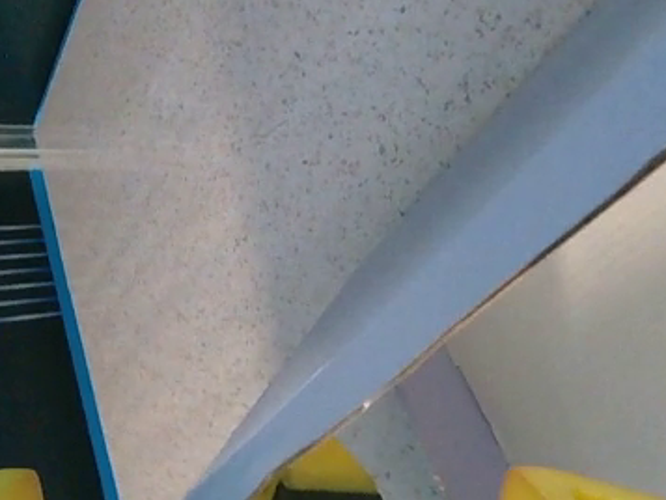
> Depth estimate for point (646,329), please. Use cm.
25.0 centimeters.
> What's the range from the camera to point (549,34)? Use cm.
27.0 centimeters.
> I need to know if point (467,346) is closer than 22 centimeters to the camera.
No.
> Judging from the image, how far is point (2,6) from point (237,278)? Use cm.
40.9 centimeters.
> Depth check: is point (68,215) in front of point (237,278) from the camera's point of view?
No.
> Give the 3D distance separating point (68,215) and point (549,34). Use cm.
55.9 centimeters.
